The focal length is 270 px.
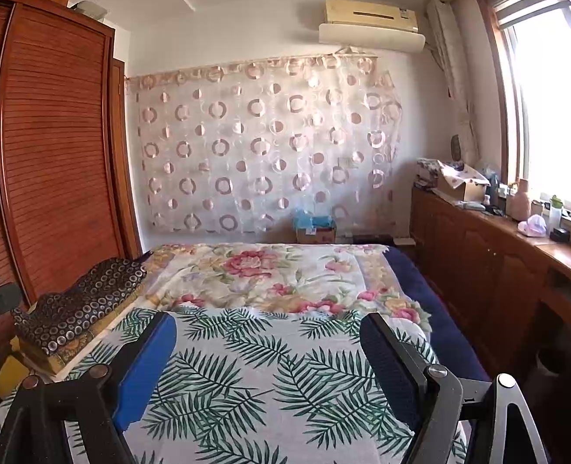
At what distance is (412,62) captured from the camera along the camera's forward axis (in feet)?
5.39

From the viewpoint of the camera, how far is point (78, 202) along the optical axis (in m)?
0.91

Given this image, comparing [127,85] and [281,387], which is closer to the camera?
[281,387]

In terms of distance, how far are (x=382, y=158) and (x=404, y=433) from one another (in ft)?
6.29

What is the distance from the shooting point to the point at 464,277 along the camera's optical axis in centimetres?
126.6

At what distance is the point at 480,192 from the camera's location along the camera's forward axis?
4.257 feet

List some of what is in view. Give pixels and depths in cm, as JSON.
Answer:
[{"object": "open cardboard box", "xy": [464, 185], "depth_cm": 130.6}, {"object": "long wooden counter", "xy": [488, 243], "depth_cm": 105.4}, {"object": "slatted wooden wardrobe", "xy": [52, 156], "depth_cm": 71.9}]

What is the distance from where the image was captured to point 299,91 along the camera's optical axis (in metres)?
1.78

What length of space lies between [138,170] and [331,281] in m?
1.83

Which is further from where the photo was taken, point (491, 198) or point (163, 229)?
point (163, 229)

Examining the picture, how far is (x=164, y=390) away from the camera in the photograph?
29.0cm

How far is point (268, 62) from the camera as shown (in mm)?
1717

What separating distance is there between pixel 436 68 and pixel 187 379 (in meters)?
2.44

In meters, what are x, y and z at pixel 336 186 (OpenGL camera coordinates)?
(0.381, 0.336, -1.974)

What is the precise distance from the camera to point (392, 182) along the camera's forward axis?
1.93 m

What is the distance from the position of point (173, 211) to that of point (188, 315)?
1817 mm

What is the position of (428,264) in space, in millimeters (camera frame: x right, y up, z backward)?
(1023, -217, -1728)

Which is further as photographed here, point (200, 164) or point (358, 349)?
point (200, 164)
